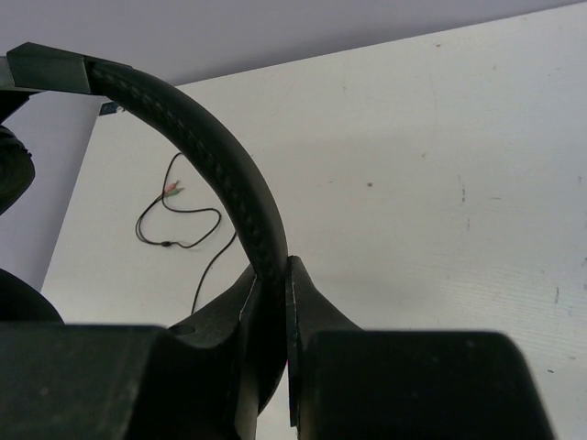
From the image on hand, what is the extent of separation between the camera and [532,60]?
1.330 ft

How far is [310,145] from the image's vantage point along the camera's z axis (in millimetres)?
526

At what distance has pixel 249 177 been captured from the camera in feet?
0.360

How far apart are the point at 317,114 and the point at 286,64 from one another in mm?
127

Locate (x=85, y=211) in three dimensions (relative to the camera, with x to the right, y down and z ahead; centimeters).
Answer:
(-45.1, -3.1, 77.2)

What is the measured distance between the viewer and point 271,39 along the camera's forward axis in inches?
22.43

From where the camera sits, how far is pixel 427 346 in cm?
3.3

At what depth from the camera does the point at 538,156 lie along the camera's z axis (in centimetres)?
37.5

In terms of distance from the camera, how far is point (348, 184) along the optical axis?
0.478 meters

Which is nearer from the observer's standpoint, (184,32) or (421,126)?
(421,126)

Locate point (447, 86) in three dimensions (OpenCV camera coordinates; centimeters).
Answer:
(19.2, -17.4, 44.7)

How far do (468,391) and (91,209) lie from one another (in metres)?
0.862

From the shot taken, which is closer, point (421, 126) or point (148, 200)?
point (421, 126)

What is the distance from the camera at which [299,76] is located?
0.573 m

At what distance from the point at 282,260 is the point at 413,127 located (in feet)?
1.302

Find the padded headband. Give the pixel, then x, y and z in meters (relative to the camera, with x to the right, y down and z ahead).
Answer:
(219, 174), at (-0.022, -0.015, 0.105)

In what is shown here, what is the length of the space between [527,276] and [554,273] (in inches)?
0.87
